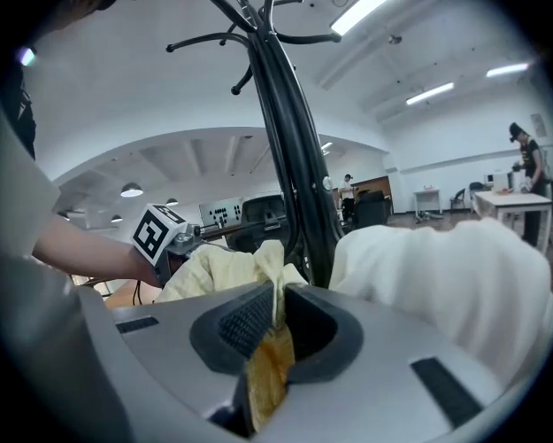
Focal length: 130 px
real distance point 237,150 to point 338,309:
5.29 metres
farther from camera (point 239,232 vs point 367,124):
point 367,124
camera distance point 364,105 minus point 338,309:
2.31 metres
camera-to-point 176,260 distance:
0.16 metres
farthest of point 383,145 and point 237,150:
point 237,150
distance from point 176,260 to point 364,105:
4.49 metres
